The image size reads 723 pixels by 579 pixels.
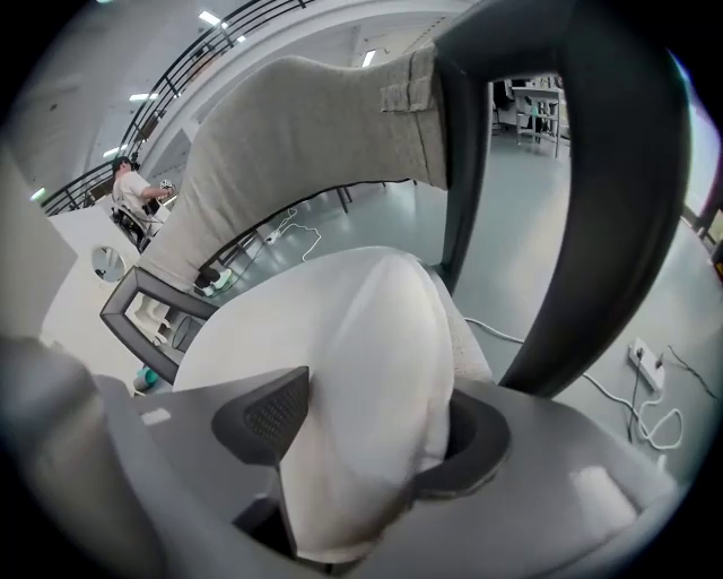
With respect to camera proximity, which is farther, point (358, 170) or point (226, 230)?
point (226, 230)

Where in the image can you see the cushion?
(372, 327)

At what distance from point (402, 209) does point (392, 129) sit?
1.098 m

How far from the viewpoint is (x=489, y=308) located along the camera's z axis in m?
0.496

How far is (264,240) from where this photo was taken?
175.8 centimetres

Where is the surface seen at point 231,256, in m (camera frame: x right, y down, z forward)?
(-1.701, -0.390, 1.946)

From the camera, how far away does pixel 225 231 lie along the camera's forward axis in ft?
0.924

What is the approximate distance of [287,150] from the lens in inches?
8.49

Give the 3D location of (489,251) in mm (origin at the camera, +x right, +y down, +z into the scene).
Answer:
(568, -146, 625)

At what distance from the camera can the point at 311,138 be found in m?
0.188

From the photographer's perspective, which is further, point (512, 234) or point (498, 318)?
point (512, 234)

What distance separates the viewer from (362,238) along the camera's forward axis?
1.053 metres

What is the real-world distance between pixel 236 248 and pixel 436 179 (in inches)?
101.74

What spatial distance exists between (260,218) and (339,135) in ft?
0.718

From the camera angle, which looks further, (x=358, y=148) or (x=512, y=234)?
(x=512, y=234)

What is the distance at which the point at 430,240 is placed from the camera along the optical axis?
0.832 metres

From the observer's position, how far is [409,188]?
1283mm

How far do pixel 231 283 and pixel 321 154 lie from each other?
1.750 metres
